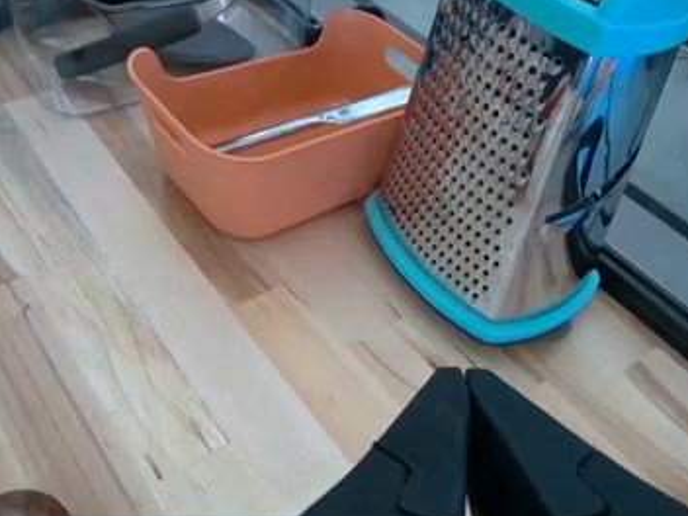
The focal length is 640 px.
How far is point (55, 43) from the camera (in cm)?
51.8
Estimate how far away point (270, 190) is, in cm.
38.9
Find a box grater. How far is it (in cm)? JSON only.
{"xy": [550, 147], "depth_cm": 31.0}
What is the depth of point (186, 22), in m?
0.52
